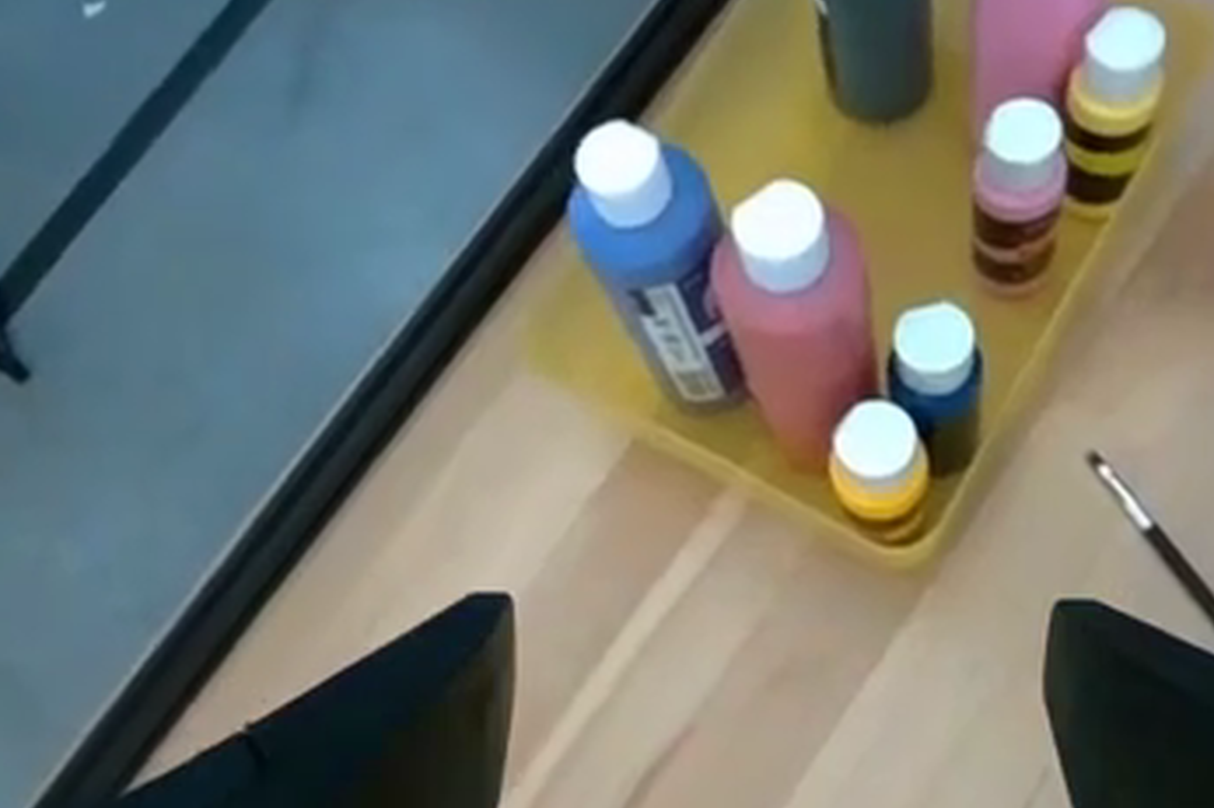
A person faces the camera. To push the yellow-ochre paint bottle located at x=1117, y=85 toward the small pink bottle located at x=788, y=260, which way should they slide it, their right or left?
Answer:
Right.
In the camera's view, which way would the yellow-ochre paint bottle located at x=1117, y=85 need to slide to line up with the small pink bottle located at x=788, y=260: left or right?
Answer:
Left.
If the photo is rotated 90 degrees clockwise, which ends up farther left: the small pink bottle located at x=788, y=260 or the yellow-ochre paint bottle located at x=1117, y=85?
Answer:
The small pink bottle.
